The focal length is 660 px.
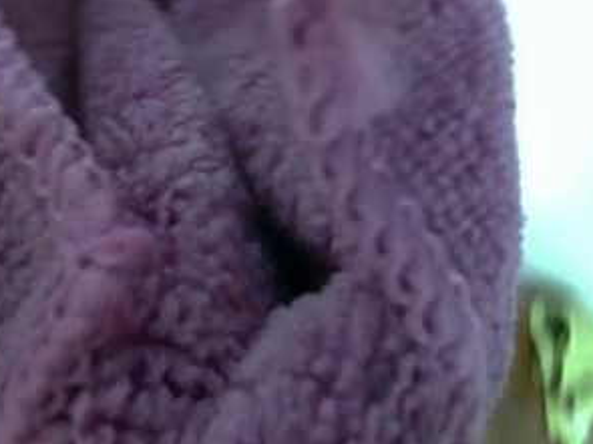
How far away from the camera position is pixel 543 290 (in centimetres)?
68.6

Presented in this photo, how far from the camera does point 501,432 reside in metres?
0.58

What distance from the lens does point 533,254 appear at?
2.023 ft

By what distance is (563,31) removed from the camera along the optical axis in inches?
13.41

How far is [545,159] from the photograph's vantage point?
17.96 inches

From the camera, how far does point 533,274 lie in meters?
0.66

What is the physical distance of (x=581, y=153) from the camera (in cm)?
44.3

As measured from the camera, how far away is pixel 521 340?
2.088 ft
